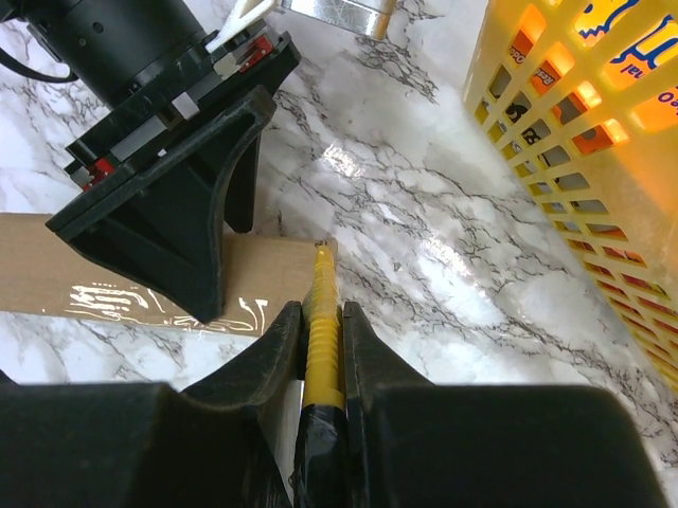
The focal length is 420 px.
How far is pixel (295, 128) from where the picture was taken, in centimeters? 29.6 cm
distance camera pixel (114, 354)
I need it in centimeters. 32.0 cm
Give the depth of pixel (173, 227) relative to the camera. I need it in centimeters. 17.5 cm
Say whether pixel (246, 368) is located less than 20 cm from the camera that shot this. Yes
